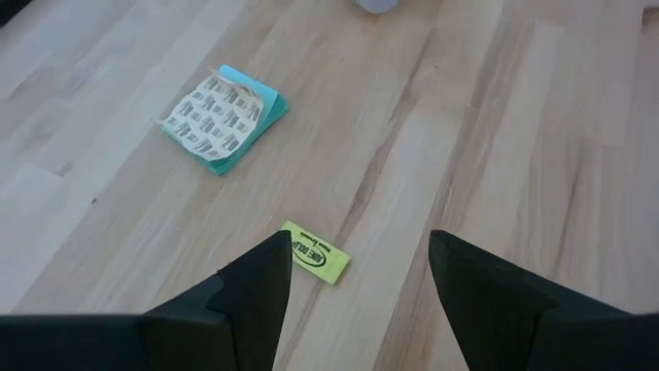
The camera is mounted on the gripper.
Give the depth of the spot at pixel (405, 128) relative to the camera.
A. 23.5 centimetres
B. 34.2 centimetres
A
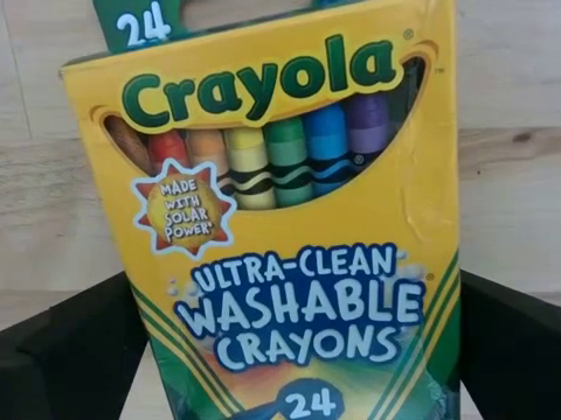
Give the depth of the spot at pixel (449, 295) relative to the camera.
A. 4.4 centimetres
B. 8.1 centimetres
B
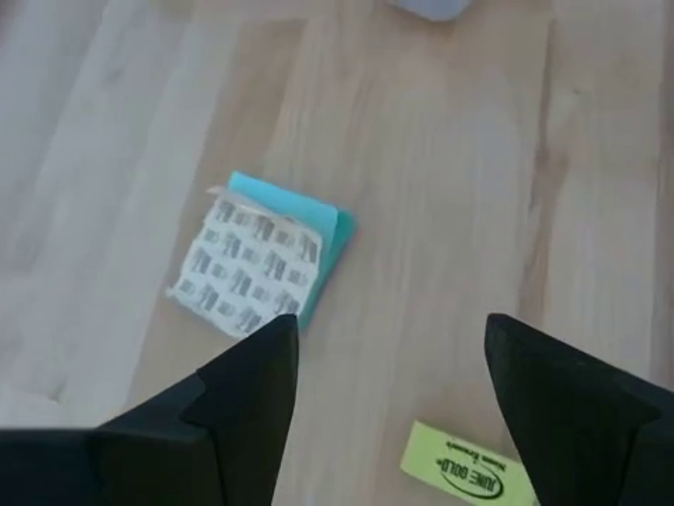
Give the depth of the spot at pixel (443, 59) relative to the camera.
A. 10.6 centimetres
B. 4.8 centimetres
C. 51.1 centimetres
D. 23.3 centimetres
D
